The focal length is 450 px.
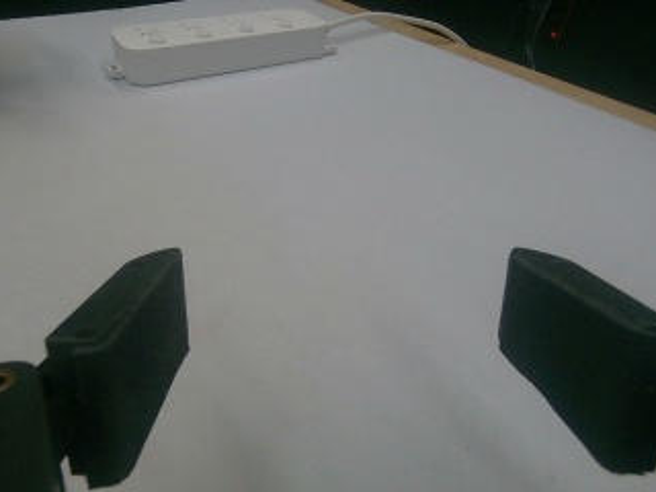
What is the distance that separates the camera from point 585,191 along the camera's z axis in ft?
1.038

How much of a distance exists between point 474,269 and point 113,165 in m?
0.231

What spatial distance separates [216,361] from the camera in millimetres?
184

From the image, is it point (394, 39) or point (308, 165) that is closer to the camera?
point (308, 165)

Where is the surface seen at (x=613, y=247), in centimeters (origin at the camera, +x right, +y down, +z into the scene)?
(16.8, 0.1, 27.4)

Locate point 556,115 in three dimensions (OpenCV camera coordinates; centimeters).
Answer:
(20.2, -11.6, 40.8)

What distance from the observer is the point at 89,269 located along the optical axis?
0.699ft

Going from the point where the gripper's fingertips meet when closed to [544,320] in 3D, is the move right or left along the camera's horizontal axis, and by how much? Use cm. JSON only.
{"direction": "right", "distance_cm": 4.2}

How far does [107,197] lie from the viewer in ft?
0.840

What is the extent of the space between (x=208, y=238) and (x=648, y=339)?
20.5 centimetres

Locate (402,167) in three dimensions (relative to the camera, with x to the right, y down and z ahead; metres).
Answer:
(0.051, -0.055, 0.316)

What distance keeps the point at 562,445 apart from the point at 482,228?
130 millimetres

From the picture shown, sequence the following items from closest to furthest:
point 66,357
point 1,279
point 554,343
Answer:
point 66,357, point 554,343, point 1,279

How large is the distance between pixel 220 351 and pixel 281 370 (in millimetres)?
28

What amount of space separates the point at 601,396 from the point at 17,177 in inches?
12.18

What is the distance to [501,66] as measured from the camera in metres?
0.505

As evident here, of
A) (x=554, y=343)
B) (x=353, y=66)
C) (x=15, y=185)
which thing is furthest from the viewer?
(x=353, y=66)

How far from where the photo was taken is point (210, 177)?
0.925 feet

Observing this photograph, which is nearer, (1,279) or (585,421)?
(585,421)

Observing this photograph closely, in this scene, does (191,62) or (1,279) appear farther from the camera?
(191,62)

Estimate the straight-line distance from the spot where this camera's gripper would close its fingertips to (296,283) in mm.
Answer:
111

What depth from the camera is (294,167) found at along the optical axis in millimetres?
301

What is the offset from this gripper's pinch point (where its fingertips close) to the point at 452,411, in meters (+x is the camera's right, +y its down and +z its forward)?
(0.048, 0.059, 0.068)

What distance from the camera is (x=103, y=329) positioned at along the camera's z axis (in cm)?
6.5

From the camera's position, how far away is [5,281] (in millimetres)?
201

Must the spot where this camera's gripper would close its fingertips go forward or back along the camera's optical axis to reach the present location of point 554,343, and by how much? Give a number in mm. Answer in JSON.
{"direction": "back", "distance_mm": 25}

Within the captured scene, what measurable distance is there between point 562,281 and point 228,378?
134 mm
